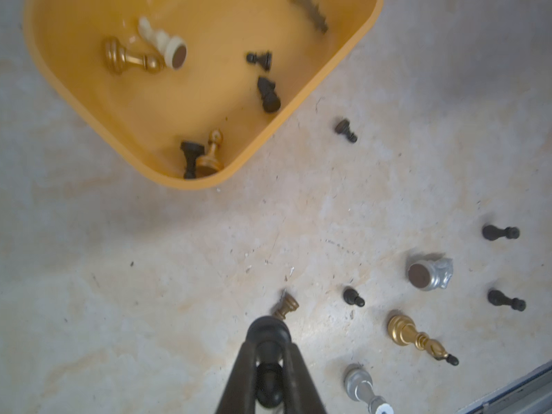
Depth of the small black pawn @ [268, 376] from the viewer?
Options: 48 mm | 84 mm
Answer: 84 mm
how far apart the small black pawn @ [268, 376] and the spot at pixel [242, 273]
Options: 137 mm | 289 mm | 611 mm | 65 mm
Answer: 137 mm
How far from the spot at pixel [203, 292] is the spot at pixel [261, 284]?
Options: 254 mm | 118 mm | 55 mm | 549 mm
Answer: 55 mm
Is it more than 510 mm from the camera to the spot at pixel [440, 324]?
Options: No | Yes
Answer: No
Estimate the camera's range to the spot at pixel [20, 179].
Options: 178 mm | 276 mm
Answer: 178 mm
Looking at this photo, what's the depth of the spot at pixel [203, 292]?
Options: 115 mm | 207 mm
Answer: 207 mm
